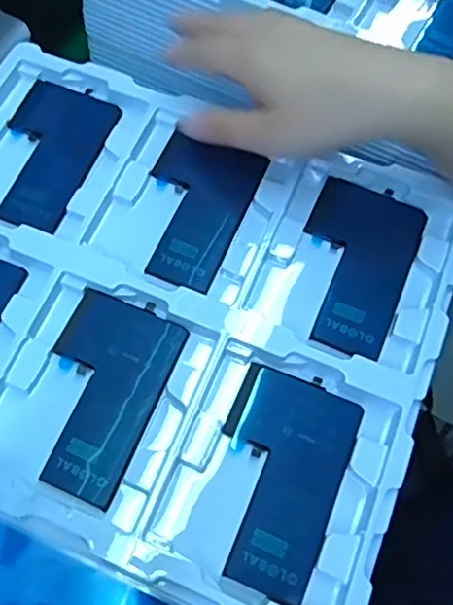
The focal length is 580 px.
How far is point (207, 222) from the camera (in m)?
0.352
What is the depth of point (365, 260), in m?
0.342
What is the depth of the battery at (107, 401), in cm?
31.6
